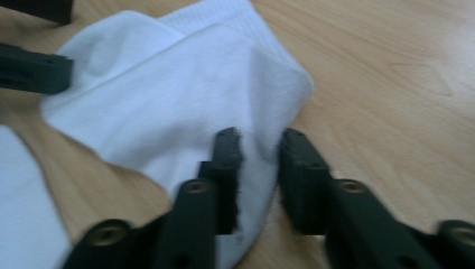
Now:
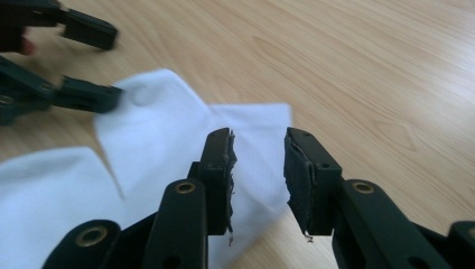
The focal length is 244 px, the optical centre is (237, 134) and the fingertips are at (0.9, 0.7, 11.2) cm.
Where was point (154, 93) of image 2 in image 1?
[115, 46]
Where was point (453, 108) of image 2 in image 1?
out of view
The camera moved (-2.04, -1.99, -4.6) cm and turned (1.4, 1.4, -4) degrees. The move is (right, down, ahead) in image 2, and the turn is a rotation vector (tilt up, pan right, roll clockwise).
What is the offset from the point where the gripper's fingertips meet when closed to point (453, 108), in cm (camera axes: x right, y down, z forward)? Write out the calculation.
In image 1: out of view, so can't triangulate
Estimated depth ≈ 17.9 cm
Right of the camera ≈ 16.0 cm
Down from the camera ≈ -1.9 cm
From the fingertips = (right, down, depth) − fingertips = (16.0, -1.9, 17.9) − (0.9, 0.7, 11.2) = (15.1, -2.6, 6.7) cm
Would the fingertips close on that exact spot? no
